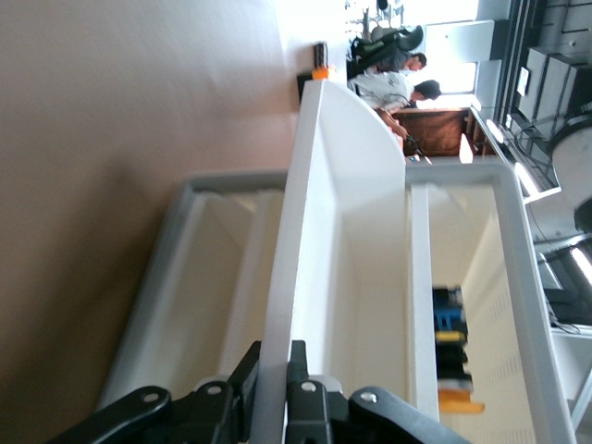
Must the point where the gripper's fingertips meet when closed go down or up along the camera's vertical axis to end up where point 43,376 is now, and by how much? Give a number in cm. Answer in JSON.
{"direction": "down", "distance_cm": 2.8}

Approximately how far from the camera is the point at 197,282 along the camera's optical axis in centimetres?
32.5

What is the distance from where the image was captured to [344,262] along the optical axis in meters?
0.316

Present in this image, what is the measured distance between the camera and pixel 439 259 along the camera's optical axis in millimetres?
338

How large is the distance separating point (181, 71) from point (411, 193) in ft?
0.791

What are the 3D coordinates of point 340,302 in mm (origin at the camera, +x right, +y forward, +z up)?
(35, 297, -64)

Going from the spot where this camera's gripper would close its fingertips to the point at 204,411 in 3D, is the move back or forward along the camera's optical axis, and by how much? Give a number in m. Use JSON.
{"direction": "back", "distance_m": 0.061}

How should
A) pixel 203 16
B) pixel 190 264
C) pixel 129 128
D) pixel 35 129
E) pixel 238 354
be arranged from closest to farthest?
pixel 35 129
pixel 238 354
pixel 129 128
pixel 190 264
pixel 203 16

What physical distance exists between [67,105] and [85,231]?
8.1 cm

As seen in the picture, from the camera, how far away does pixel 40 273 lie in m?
0.209

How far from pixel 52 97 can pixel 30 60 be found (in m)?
0.021

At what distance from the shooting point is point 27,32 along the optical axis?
199 millimetres

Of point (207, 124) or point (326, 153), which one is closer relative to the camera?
point (326, 153)

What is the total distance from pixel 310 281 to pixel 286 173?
0.115 meters

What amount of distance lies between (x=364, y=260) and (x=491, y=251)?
0.107 m

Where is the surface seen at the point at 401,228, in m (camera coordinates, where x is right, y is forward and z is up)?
(0.089, 0.309, -0.002)

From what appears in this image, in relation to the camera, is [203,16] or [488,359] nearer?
[488,359]

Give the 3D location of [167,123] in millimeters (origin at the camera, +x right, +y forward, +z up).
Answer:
(-118, 321, 92)

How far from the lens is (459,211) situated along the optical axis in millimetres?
299

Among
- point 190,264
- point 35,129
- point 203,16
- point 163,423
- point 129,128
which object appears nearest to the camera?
point 163,423

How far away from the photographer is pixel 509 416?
22.8 centimetres

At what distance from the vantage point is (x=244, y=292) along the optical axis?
0.890ft

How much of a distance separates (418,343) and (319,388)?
0.425ft

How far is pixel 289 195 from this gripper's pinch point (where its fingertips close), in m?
0.079

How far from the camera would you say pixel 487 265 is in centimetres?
29.2

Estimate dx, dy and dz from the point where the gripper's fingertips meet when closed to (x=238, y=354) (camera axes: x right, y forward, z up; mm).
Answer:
(-32, 86, -28)
